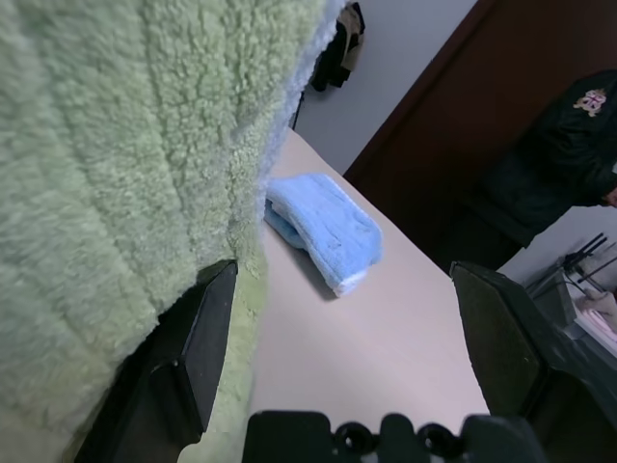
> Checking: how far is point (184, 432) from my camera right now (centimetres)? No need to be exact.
8
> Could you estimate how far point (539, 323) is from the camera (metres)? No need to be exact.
0.08
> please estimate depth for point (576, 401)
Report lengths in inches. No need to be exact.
3
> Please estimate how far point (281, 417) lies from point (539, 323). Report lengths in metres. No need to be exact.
0.06
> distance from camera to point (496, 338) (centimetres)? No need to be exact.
9
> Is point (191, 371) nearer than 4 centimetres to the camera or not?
no
